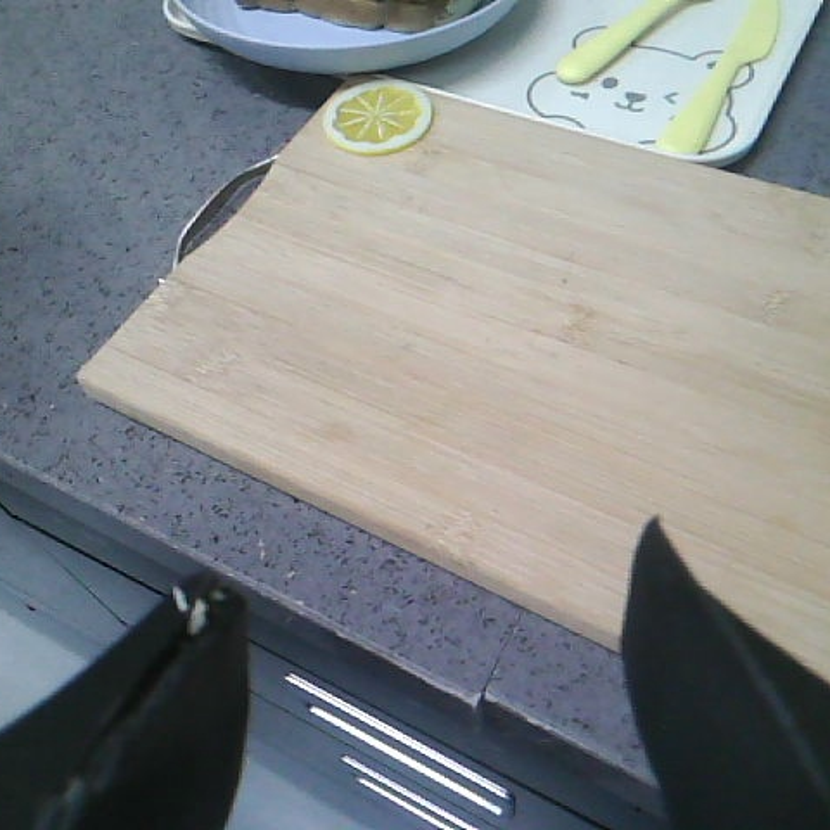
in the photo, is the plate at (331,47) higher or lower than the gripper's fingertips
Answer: higher
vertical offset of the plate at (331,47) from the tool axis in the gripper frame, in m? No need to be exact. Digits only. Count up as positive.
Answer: 0.08
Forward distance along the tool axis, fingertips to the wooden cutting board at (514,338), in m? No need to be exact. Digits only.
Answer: 0.26
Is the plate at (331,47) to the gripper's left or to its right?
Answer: left
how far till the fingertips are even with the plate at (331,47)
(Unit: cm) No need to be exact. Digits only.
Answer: 39
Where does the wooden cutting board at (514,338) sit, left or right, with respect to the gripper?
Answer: right
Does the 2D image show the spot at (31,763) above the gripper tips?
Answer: no
